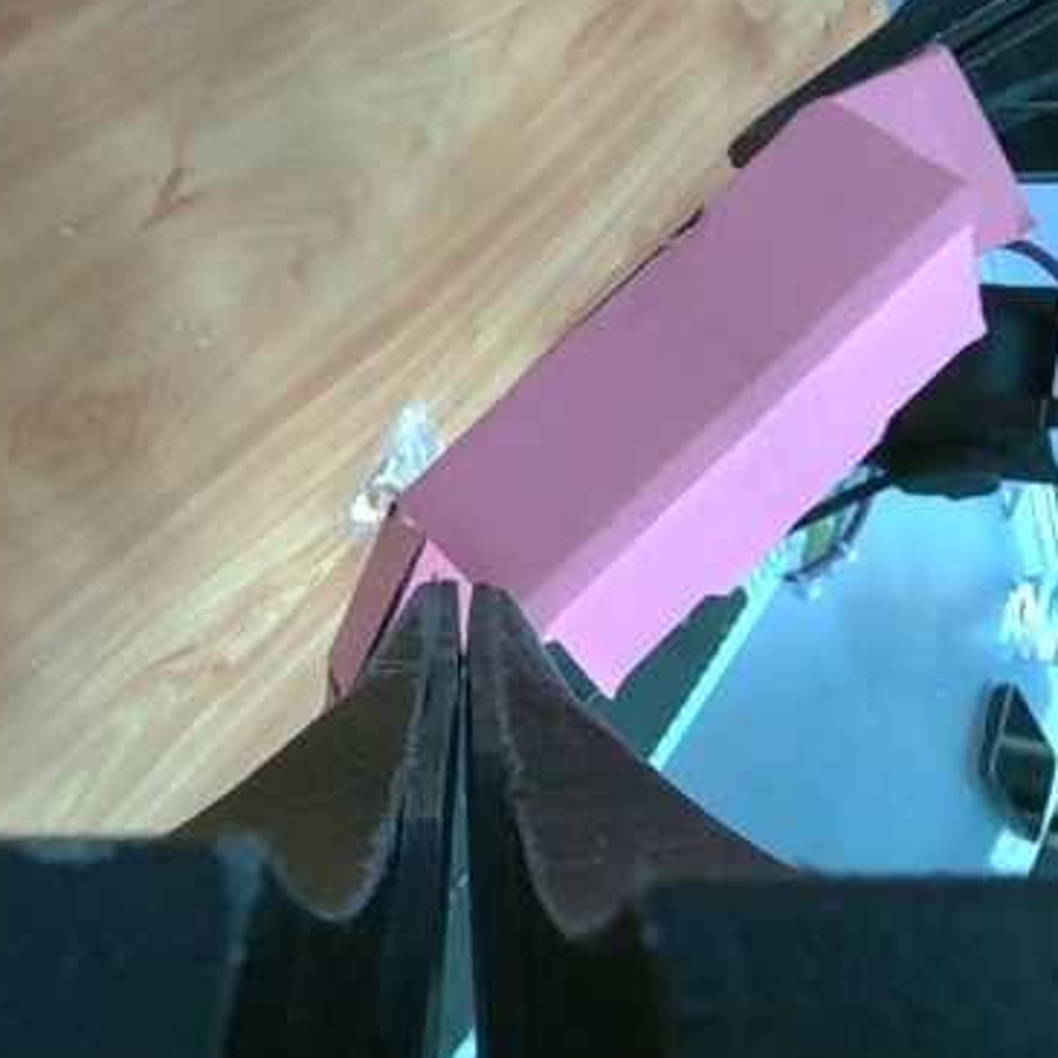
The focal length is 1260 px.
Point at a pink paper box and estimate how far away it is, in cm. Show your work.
Location: (615, 497)
Endpoints: (589, 318), (786, 526)
Size in the image = √((786 - 589)² + (526 - 318)²) = 286 px
Actual size ≈ 3.8 cm
Depth = focal length × actual size / size in the image = 1260 × 3.8 / 286 = 16.7 cm
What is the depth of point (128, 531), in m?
0.37
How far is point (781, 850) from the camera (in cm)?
66.7
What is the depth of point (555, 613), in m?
0.15
